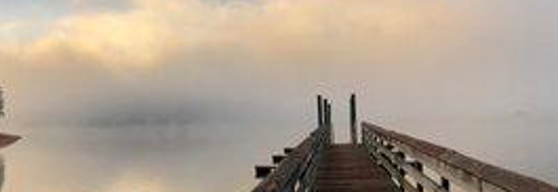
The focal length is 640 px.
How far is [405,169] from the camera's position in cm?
1044

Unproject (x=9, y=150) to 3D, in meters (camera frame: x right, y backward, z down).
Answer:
(-33.07, -83.98, 6.95)

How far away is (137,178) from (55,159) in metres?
25.8

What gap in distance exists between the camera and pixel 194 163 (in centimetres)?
5750

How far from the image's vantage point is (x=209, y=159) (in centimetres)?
6292

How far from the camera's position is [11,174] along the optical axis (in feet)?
160

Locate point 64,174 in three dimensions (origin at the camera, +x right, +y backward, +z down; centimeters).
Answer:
(-1563, -4926, 583)

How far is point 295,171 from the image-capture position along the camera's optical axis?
686 cm

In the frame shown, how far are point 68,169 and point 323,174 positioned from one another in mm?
42452

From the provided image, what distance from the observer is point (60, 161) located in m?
64.4

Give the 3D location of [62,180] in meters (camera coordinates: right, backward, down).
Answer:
(-14.15, -44.16, 5.64)

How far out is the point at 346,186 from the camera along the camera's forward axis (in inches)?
494

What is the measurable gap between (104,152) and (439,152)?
77.9 meters

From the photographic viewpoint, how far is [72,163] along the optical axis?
202 feet

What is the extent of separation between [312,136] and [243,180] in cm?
2601

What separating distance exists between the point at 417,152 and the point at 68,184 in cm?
3624

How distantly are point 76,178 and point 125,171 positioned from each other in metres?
5.79

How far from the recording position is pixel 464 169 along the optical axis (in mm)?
5471
